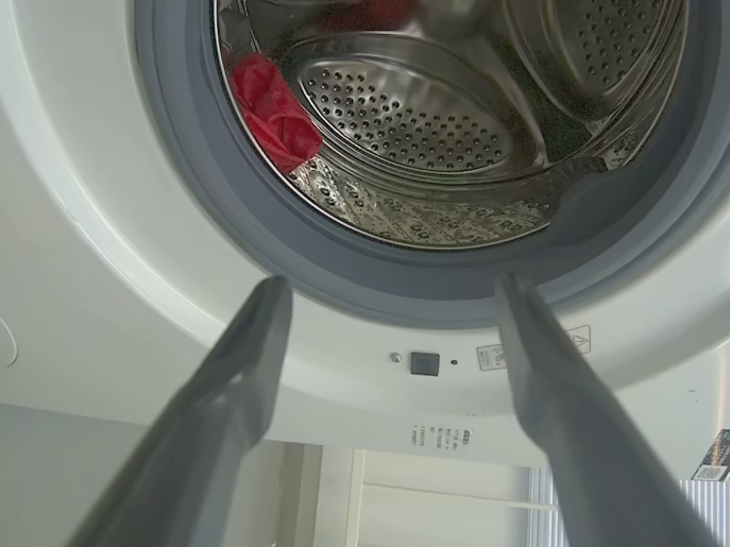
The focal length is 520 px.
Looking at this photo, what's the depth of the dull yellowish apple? Not in this picture.
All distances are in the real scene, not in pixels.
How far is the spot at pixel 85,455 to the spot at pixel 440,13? About 764 mm.
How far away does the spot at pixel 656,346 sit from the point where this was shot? About 335 mm.
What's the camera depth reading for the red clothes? About 466 mm.
